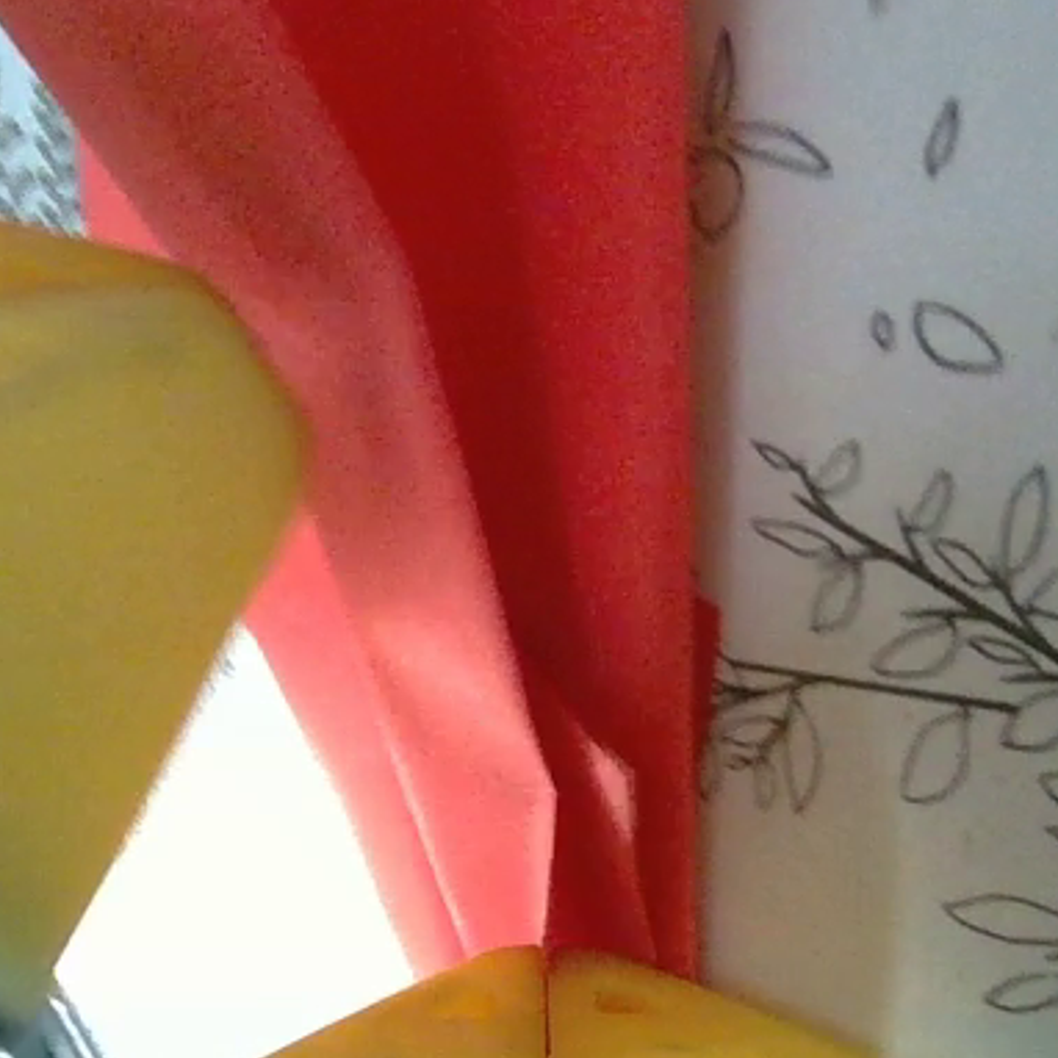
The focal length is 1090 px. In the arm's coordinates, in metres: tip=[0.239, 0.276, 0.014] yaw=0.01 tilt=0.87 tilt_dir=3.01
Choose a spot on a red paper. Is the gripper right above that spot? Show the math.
Red paper: pixel (497, 67)
Where the gripper would land: (586, 978)
Offset right in the image ≈ 0.000 m
Offset up in the image ≈ 0.074 m
Image right, in the arm's axes = (cos(yaw), sin(yaw)) = (cos(0.01), sin(0.01)) = (1.000, 0.010)
Image up, in the arm's axes = (-sin(yaw), cos(yaw)) = (-0.010, 1.000)
Move = offset right × image right + offset up × image up = 0.000 × (1.000, 0.010) + 0.074 × (-0.010, 1.000) = (-0.001, 0.074) m
New position = tip + move = (0.239, 0.276) + (-0.001, 0.074) = (0.238, 0.350) m
Distance to move = √((-0.001)² + 0.074²) = 0.074 m
Lined up (within 0.02 m)? 0.074 ≥ 0.02, so no
